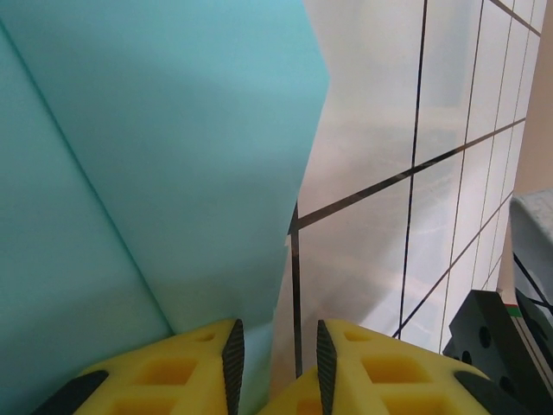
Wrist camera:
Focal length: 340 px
The camera sees the spot at pixel (376, 236) at a depth of 162 mm.
The distance between the lens and the spot at pixel (207, 250) is 87 mm.
Along the camera's viewing axis, the spot at pixel (282, 285) is 114 mm out.
Seen from the camera, the spot at pixel (240, 282) lies at a depth of 97 mm.
Between the spot at pixel (263, 174) and the spot at pixel (114, 308), the one lying at greater depth is the spot at pixel (263, 174).
The vector from the spot at pixel (207, 250) to the spot at pixel (263, 174) has a length of 27 mm.
